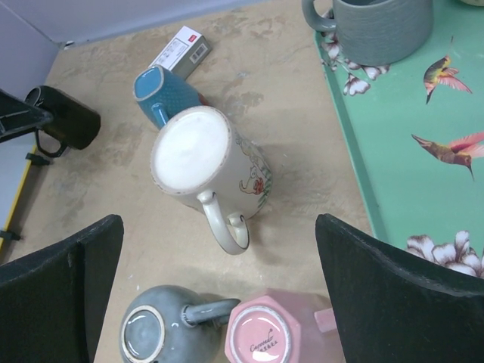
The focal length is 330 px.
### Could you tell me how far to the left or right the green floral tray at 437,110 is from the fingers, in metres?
0.221 metres to the right

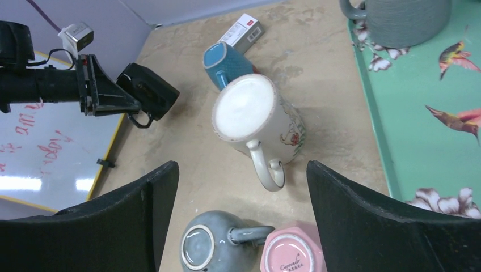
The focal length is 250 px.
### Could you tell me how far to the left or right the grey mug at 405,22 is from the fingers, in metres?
0.205 metres to the right

